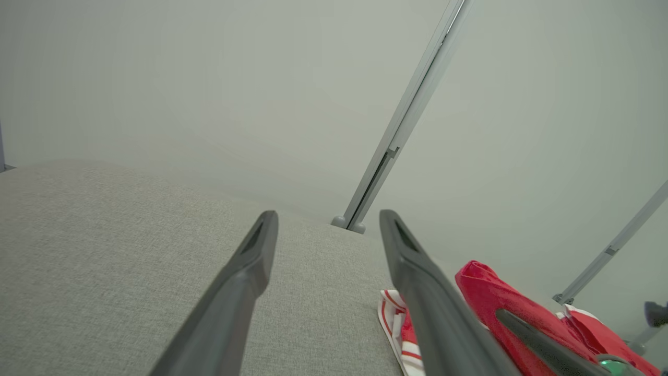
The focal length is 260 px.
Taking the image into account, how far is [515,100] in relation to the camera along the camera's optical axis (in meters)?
0.699

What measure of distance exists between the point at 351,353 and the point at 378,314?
0.066 metres

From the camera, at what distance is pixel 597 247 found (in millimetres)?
985

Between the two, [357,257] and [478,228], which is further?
[478,228]

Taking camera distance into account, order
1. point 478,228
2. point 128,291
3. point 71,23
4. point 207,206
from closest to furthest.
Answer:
point 128,291 → point 207,206 → point 71,23 → point 478,228

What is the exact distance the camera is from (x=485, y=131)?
73.2 cm

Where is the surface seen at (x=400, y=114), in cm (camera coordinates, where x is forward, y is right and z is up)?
(69.2, 17.8, 23.3)

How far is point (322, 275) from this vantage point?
0.313 m

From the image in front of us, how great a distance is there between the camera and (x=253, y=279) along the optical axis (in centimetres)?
7.6

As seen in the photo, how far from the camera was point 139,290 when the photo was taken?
0.209 m

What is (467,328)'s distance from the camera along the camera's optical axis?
5.9 cm

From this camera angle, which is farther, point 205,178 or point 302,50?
point 205,178

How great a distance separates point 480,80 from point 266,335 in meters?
0.768

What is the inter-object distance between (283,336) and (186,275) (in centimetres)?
10.8

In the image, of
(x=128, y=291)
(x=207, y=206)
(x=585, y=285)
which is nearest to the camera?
(x=128, y=291)

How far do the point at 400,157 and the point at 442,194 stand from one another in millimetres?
196

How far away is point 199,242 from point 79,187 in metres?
0.171

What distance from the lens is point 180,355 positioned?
5.2 centimetres

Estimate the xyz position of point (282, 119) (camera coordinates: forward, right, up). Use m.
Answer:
(0.667, -0.134, 0.211)

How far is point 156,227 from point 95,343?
13.9 cm

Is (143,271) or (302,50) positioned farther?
(302,50)

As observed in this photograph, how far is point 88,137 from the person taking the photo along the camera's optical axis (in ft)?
2.098

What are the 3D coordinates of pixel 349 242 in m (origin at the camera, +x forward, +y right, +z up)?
(0.432, 0.026, -0.071)
